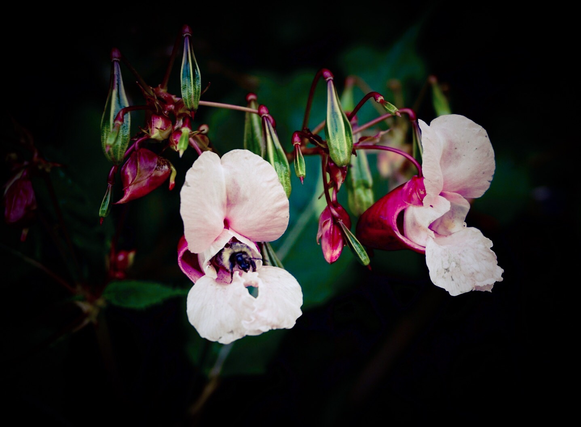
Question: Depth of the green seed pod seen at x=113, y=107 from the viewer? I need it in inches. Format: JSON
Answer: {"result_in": 3.8}

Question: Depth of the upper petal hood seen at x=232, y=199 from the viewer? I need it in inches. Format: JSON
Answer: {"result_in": 3.8}

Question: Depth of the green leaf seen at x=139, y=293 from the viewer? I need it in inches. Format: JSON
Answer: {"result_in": 5.0}

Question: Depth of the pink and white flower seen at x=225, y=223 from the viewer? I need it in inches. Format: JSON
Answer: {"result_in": 4.0}

